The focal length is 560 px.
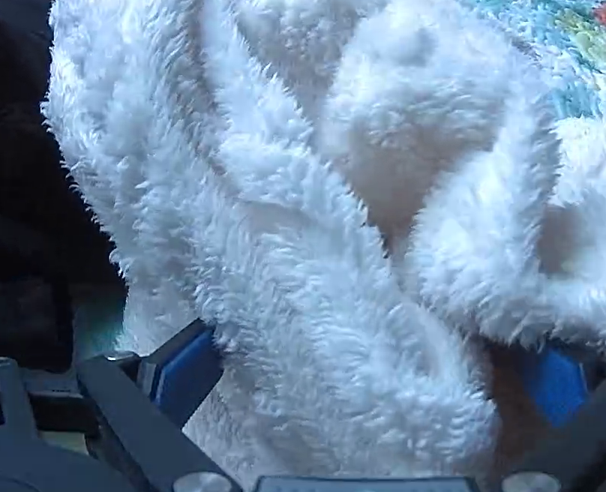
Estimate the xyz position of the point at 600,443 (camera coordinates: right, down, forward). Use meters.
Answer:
(0.040, 0.028, 0.066)

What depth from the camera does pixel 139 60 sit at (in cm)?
11.6

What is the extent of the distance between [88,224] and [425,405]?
20.4 cm

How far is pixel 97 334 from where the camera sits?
25.5 centimetres

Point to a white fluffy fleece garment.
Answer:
[326,152]

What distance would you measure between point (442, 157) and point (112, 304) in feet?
0.675

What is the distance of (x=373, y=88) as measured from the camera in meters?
0.108

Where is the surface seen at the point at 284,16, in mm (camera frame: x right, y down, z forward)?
(-5, -49, 114)

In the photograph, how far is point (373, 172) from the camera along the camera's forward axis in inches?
4.33

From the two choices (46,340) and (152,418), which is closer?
(152,418)

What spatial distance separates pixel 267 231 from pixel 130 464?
0.054 meters

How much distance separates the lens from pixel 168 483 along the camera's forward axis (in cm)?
6.6

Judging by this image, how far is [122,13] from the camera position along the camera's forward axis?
0.401 feet

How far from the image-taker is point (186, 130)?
11.4 centimetres

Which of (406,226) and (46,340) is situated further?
(46,340)

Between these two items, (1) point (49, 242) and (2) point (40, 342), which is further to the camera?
(1) point (49, 242)

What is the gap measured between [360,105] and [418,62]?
16 millimetres

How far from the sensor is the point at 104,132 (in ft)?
0.398
